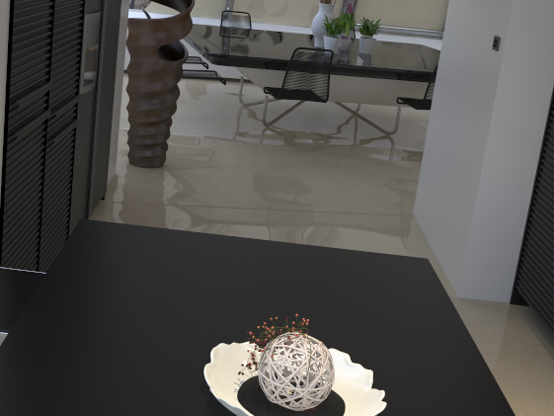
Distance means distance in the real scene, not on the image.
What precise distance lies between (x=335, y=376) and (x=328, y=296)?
0.44 m

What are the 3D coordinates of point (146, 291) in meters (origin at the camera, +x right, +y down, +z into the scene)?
(-0.31, 0.20, 2.06)

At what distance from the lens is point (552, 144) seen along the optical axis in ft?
14.3

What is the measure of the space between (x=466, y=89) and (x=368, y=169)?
7.51ft

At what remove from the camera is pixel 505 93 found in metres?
4.40

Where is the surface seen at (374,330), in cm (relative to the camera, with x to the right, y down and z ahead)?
(22, 28, 202)

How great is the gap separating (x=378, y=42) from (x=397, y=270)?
25.6 feet

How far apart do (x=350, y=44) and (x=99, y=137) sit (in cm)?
432

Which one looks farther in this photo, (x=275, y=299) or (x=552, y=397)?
(x=552, y=397)

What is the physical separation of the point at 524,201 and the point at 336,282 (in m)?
2.55

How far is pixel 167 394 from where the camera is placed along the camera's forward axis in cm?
162

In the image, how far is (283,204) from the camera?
5.97m

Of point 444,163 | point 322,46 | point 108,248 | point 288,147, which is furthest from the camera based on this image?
point 322,46

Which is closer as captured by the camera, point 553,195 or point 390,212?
point 553,195

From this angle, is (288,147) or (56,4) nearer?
(56,4)

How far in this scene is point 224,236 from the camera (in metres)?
2.51

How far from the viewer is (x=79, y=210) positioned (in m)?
4.74

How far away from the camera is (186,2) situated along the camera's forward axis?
248 inches

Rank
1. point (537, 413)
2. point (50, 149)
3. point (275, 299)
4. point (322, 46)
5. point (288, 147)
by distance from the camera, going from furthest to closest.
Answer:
point (322, 46) → point (288, 147) → point (50, 149) → point (537, 413) → point (275, 299)

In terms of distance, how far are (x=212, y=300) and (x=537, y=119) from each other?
287 centimetres

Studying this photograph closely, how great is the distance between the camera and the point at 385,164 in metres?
7.50

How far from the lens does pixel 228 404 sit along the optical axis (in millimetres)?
1537

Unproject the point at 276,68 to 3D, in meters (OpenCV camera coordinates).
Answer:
(-0.01, -1.20, 7.54)
